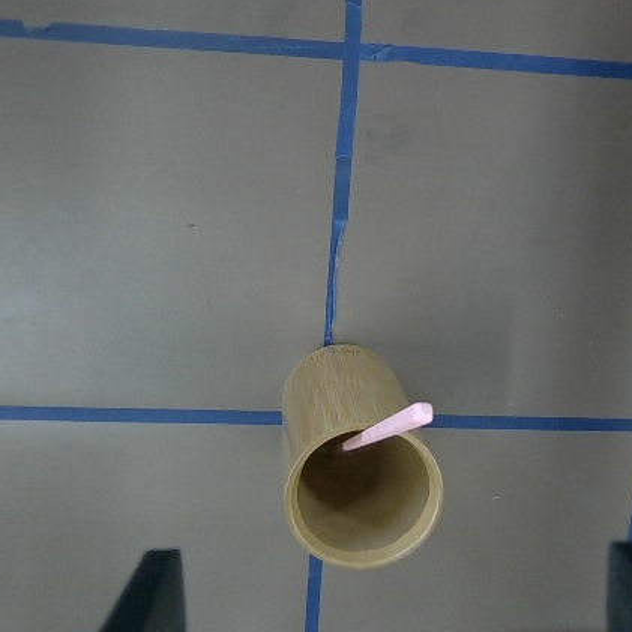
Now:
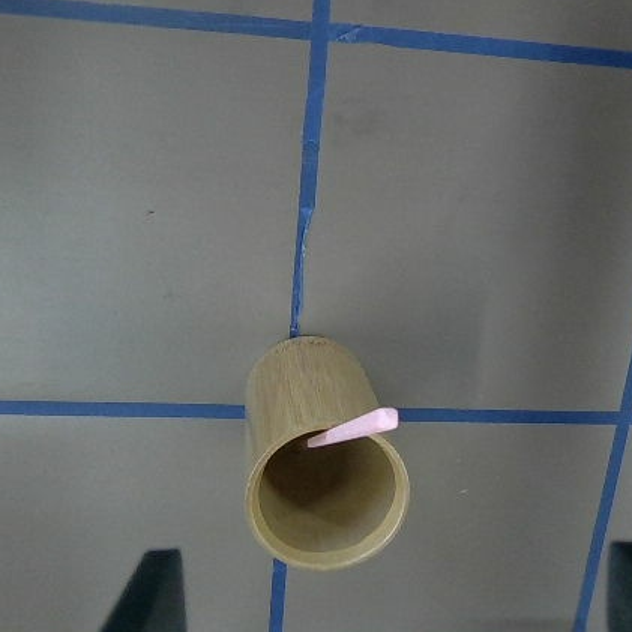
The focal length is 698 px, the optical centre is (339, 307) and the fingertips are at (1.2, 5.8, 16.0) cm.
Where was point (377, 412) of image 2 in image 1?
[412, 408]
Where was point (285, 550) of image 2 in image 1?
[323, 548]
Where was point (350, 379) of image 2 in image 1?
[383, 383]
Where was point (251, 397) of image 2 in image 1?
[288, 402]
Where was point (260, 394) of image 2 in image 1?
[297, 398]
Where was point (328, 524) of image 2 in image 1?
[363, 525]
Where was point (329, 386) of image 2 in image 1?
[363, 390]
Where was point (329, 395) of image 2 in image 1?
[364, 398]
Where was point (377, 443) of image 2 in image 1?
[411, 444]
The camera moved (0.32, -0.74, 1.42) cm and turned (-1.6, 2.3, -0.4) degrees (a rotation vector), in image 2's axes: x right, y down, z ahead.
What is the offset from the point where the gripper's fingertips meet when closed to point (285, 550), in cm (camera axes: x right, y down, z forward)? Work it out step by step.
Match in image 1: (323, 548)
Lens distortion: small
Without the rotation = (323, 548) rotated by (1.6, -2.3, 0.4) degrees = (294, 527)
Disparity in y = 527 - 550 = -23 px
Pixels from centre = 527 - 307 = 220 px
Depth = (focal length × move down - pixels from centre × move ahead) / disparity = (698 × (-0.74) - 220 × 1.42) / (-23) = (-516.52 - 312.4) / (-23) = -828.92 / (-23) = 36.0 cm
Right of the camera = (x - centre x) × depth / focal length = (285 - 339) × 36.0 / 698 = -2.8 cm
Down from the camera = (y - centre y) × depth / focal length = (550 - 307) × 36.0 / 698 = 12.5 cm
From the fingertips = (right, down, depth) - fingertips = (-2.8, 12.5, 36.0) - (1.2, 5.8, 16.0) = (-4.0, 6.7, 20.0) cm
Between the fingers? no
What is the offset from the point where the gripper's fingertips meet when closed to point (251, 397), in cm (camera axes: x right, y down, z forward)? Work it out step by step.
Match in image 1: (288, 402)
Lens distortion: small
Without the rotation = (288, 402) rotated by (1.6, -2.3, 0.4) degrees = (259, 382)
Disparity in y = 382 - 397 = -15 px
Pixels from centre = 382 - 307 = 75 px
Depth = (focal length × move down - pixels from centre × move ahead) / disparity = (698 × (-0.74) - 75 × 1.42) / (-15) = (-516.52 - 106.5) / (-15) = -623.02 / (-15) = 41.5 cm
Right of the camera = (x - centre x) × depth / focal length = (251 - 339) × 41.5 / 698 = -5.2 cm
Down from the camera = (y - centre y) × depth / focal length = (397 - 307) × 41.5 / 698 = 5.4 cm
From the fingertips = (right, down, depth) - fingertips = (-5.2, 5.4, 41.5) - (1.2, 5.8, 16.0) = (-6.4, -0.4, 25.5) cm
Between the fingers? no
